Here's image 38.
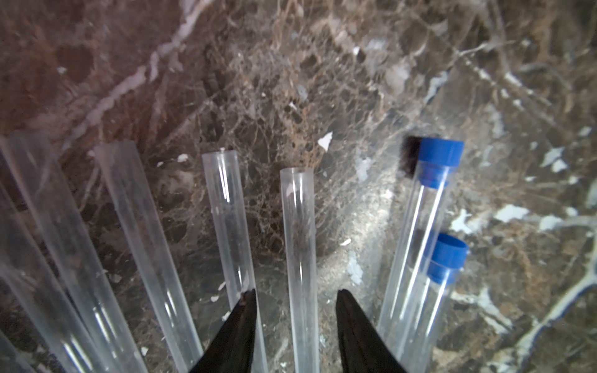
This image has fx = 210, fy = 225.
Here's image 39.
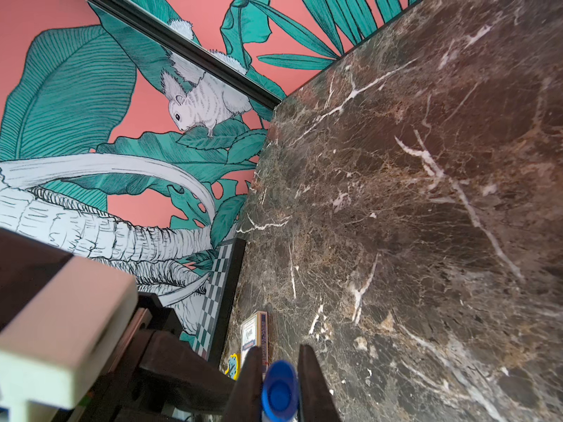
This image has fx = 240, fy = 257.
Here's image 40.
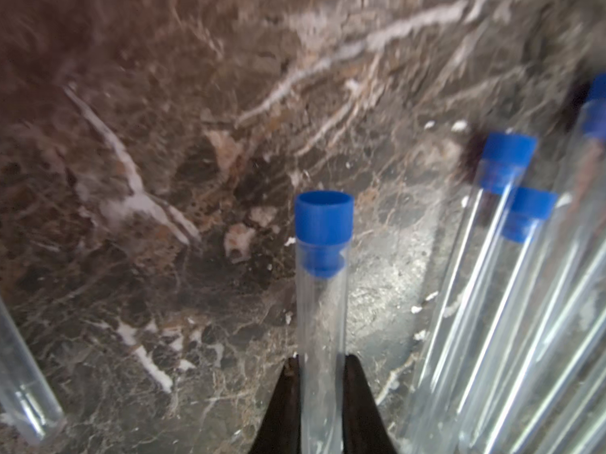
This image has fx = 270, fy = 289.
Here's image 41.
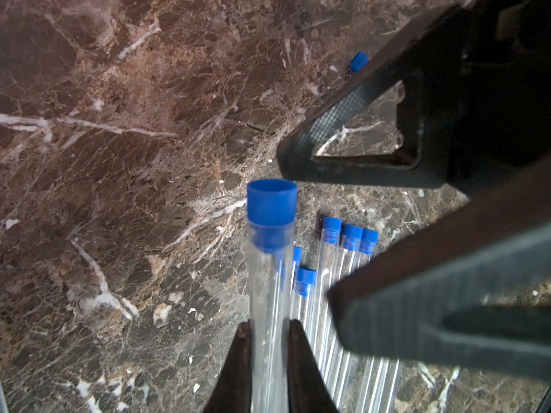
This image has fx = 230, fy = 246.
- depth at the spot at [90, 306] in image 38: 0.123 m
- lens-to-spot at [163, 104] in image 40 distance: 0.104 m
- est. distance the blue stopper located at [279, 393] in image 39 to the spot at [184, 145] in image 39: 0.638 m
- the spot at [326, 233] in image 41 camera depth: 0.203 m
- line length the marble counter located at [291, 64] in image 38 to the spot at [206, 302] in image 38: 0.128 m
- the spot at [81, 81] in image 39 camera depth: 0.518 m
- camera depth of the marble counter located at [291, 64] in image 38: 0.093 m
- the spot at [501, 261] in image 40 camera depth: 0.116 m
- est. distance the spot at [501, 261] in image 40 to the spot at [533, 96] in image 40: 0.064 m
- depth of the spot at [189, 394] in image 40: 0.136 m
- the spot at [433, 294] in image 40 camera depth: 0.121 m
